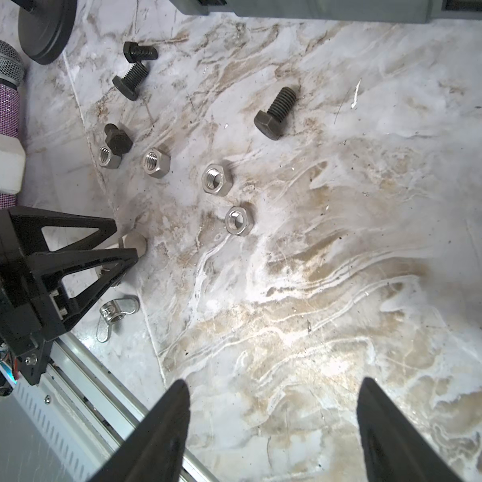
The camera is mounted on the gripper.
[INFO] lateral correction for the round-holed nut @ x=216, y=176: left
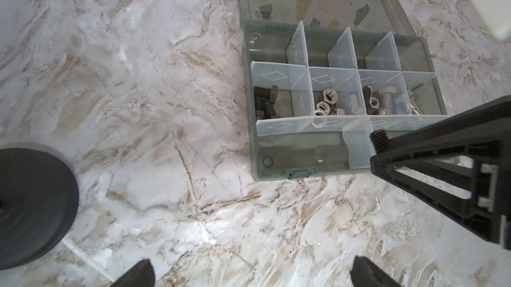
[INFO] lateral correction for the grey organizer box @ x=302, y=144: right
